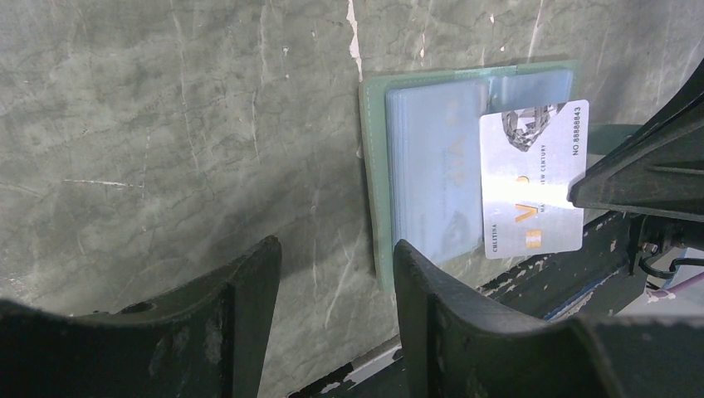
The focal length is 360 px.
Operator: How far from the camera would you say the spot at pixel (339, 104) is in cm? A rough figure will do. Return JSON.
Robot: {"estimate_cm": 15}
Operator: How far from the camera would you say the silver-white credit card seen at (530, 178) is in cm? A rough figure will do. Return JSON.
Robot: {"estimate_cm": 19}
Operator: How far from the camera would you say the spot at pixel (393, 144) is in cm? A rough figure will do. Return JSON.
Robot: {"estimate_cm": 16}
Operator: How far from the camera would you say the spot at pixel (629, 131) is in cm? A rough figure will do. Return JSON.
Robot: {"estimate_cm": 25}
